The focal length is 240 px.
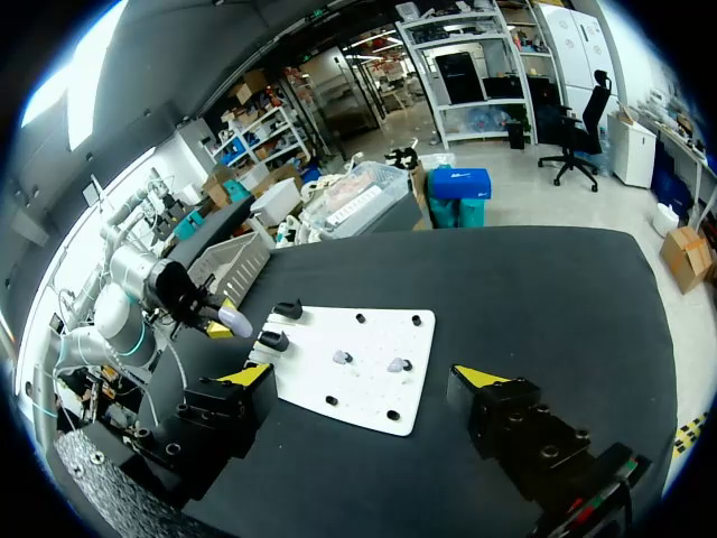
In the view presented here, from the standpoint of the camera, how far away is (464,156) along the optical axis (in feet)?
7.305

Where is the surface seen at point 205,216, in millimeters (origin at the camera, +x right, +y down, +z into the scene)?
(-2456, -1006, 2991)

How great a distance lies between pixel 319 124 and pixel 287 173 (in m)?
1.099

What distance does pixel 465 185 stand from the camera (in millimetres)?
1091

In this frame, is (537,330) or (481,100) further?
(481,100)

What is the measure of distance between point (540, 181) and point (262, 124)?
375.5 cm

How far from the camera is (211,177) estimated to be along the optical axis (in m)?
2.949

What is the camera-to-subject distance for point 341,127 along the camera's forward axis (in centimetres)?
456.7

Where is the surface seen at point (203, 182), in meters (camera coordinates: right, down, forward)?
(-3.441, -2.138, 3.906)

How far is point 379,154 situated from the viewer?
10.567 feet

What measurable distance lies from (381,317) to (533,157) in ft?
8.658

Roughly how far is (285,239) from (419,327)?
90.7 cm

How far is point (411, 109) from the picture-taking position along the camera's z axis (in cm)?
429.0

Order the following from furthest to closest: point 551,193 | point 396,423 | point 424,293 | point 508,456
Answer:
1. point 551,193
2. point 424,293
3. point 396,423
4. point 508,456

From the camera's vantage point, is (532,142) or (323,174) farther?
(323,174)

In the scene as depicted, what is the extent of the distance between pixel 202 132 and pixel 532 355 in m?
6.045

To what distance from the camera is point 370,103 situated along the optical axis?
4.023 meters

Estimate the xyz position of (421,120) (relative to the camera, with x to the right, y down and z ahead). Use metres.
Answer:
(1.121, -3.093, 3.679)

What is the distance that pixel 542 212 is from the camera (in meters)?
1.277

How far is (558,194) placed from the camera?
1304 millimetres

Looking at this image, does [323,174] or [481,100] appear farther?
[323,174]

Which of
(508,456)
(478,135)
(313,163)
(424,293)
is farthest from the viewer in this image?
(313,163)

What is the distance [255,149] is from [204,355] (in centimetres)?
414.3
